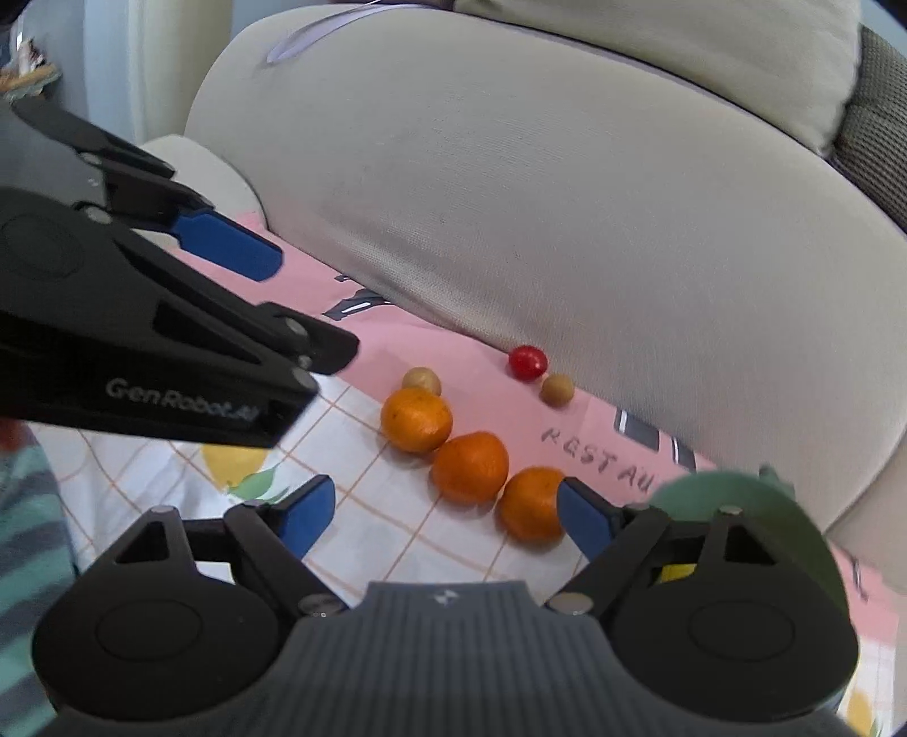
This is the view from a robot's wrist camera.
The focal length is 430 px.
Width of the red cherry tomato greater than 6.6 cm? (yes/no)
No

hey which is further back, the green bowl or the red cherry tomato
red cherry tomato

